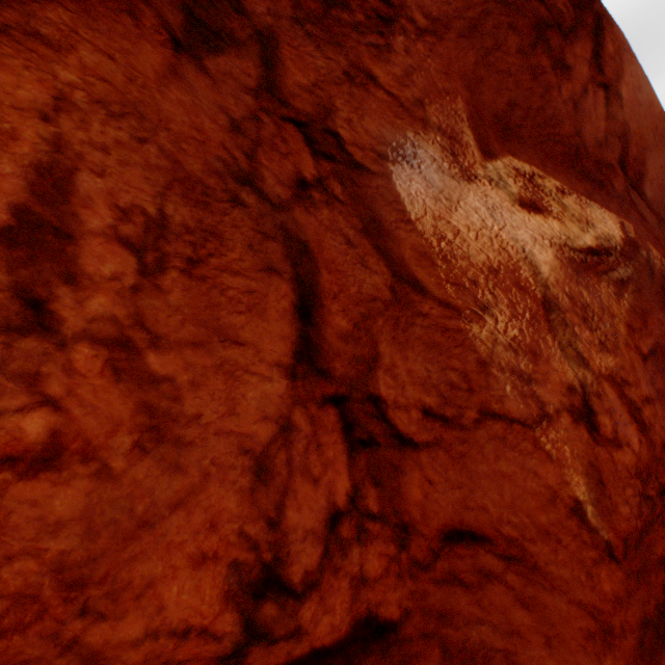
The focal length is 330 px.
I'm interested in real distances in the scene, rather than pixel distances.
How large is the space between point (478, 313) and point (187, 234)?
233cm

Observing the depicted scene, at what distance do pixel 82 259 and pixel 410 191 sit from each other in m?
2.70

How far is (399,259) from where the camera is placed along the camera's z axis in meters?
2.89

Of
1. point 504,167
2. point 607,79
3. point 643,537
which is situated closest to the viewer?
point 643,537

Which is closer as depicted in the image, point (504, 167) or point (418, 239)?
point (418, 239)

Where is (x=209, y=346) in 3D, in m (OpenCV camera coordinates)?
(-0.66, 0.08, 1.78)

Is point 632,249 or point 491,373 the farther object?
point 632,249

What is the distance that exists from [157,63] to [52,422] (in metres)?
2.34

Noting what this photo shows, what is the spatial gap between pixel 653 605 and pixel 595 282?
2833mm

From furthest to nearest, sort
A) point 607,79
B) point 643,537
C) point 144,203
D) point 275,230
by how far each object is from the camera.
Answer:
point 607,79 → point 643,537 → point 275,230 → point 144,203

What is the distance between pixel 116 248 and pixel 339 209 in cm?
165

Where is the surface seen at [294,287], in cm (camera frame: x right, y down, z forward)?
(-25, -30, 219)

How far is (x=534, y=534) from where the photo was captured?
102 inches

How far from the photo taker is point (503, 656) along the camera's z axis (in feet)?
7.81

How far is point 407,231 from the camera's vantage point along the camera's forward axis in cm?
301

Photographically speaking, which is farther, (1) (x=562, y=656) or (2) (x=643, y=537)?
(2) (x=643, y=537)

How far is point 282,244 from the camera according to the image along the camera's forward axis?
2207mm

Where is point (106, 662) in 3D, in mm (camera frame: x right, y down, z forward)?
(-907, 1325, 1335)

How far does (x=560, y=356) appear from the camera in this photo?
2.93 metres

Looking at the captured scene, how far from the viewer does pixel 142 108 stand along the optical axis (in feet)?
6.56

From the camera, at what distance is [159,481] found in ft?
4.95

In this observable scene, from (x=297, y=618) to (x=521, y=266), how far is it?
3.23 metres

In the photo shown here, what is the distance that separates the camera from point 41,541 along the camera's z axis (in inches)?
49.4
